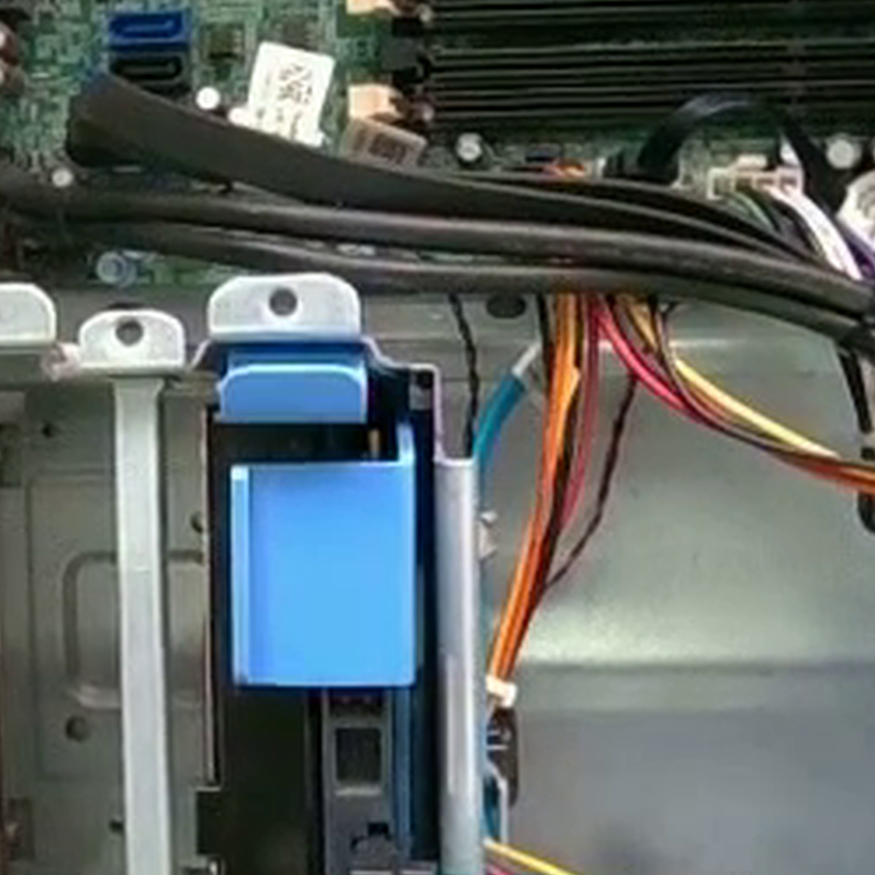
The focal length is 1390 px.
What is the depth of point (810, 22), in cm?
28.5
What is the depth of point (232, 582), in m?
0.161
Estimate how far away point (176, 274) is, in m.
0.302
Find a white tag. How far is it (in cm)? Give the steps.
Pixel: (292, 78)
Edges: (281, 135), (299, 50)
Apparent size = sqrt((299 - 281)^2 + (135 - 50)^2) = 87 px
Real size ≈ 1.4 cm
Distance from the camera = focal length * real size / apparent size = 1390 * 1.4 / 87 = 22.4 cm
